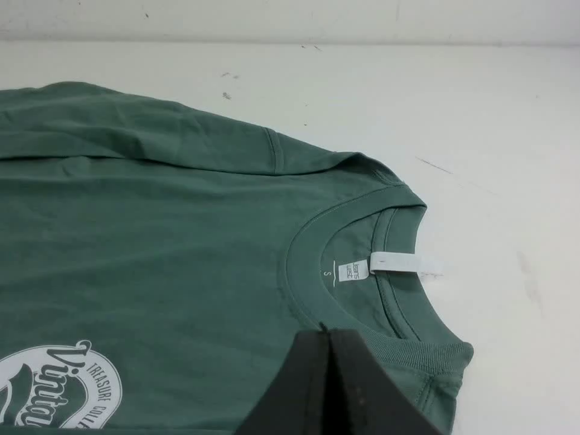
Could you tell me how far apart the point at x=89, y=367 and the point at x=443, y=229 really are in centimetres?
25.3cm
what depth is the point at x=367, y=217 at
Measure in centimetres.
40.5cm
nearer the camera? the point at x=426, y=379 or the point at x=360, y=270
The point at x=426, y=379
Estimate the true distance between the point at x=270, y=212 and the point at x=426, y=379. Measure in centimetres.
17.6cm
I need to know which is nearer the camera, the point at x=376, y=389 or the point at x=443, y=229.
The point at x=376, y=389
